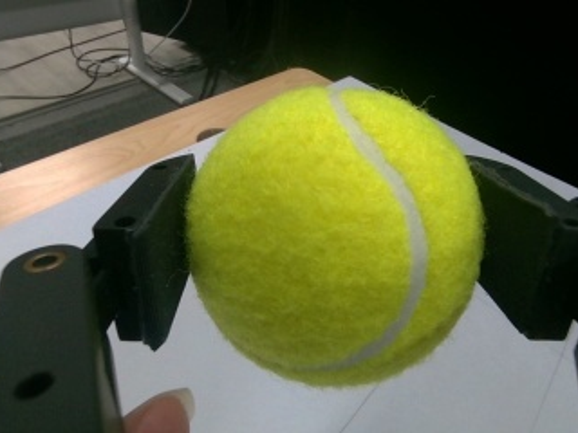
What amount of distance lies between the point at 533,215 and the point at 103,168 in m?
0.437

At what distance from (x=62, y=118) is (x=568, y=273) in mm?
1933

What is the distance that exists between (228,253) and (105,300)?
2.5 cm

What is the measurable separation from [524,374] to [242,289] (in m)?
0.290

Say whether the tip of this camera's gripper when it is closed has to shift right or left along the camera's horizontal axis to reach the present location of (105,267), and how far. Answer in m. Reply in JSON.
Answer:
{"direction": "left", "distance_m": 0.045}

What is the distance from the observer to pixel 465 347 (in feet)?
0.963

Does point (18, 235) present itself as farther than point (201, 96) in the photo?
No

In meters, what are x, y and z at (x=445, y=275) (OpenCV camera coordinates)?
(0.032, 0.012, 0.078)

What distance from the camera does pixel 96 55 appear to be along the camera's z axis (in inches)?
83.11

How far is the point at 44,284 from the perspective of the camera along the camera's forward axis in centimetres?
6.8

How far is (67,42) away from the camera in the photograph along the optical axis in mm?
2197

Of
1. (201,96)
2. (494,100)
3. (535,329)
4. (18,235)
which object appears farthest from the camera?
(201,96)

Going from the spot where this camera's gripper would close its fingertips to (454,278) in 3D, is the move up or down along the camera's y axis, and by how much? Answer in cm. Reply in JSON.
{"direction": "down", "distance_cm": 1.7}

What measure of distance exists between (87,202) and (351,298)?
34.6 centimetres

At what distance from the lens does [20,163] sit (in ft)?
4.687

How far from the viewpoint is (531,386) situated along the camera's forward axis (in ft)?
0.905

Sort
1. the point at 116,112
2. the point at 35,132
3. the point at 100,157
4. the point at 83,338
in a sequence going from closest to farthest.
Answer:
1. the point at 83,338
2. the point at 100,157
3. the point at 35,132
4. the point at 116,112

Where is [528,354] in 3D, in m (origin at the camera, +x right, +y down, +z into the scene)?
(0.185, 0.107, 0.295)

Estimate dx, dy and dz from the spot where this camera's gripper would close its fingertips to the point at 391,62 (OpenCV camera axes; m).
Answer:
(0.337, -0.517, 1.203)

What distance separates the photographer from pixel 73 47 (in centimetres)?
213.0

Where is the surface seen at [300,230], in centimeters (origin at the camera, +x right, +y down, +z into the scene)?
(0.2, 0.3, 7.5)

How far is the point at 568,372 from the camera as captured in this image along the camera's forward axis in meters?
0.287

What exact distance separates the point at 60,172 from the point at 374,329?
1.426 feet

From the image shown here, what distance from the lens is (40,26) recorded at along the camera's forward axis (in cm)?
151.0

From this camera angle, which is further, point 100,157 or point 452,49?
point 452,49

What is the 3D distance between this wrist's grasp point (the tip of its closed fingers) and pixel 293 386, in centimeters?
19.1

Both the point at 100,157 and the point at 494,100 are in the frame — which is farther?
the point at 494,100
